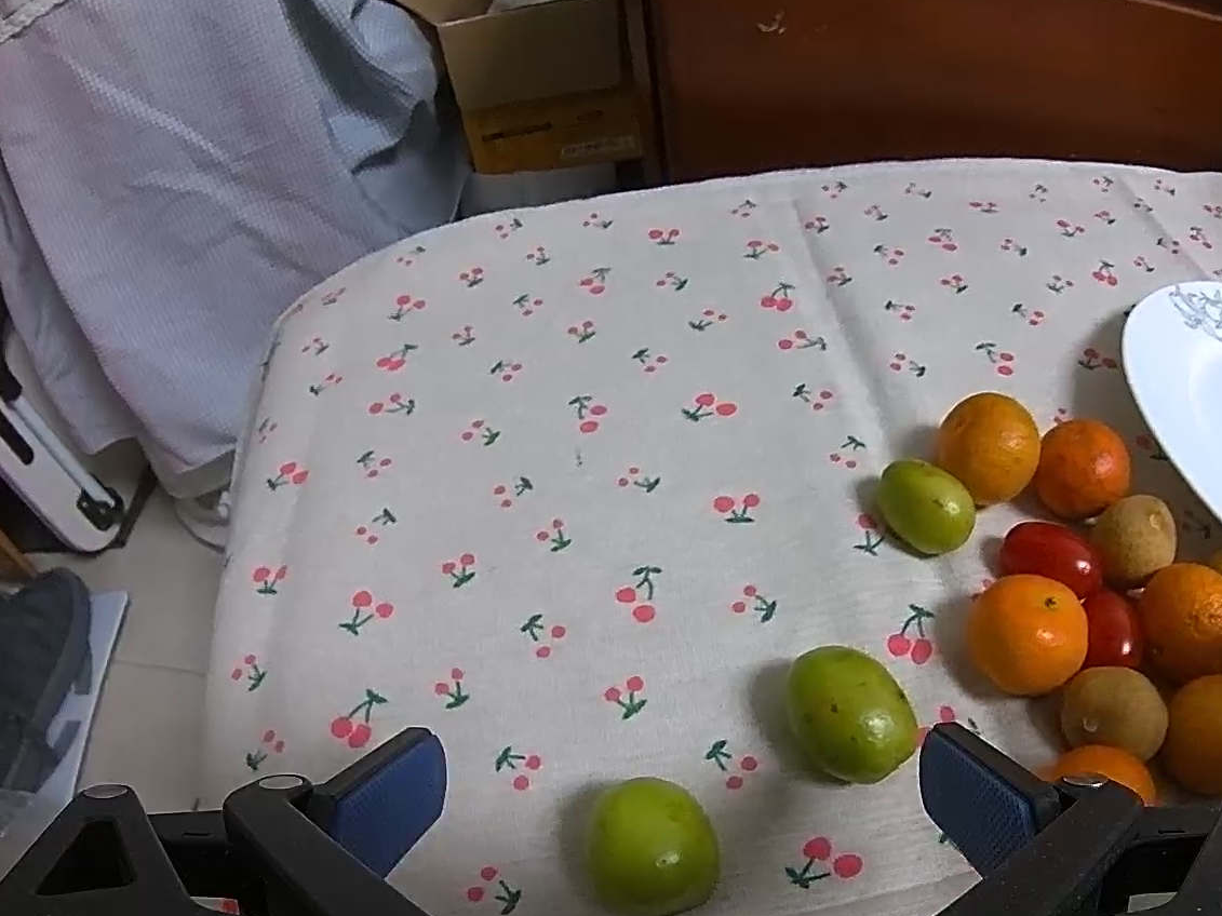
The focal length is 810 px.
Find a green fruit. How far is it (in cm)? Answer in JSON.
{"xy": [653, 847], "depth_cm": 16.3}
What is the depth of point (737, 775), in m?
0.20
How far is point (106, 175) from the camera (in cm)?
39.8
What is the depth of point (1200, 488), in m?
0.22
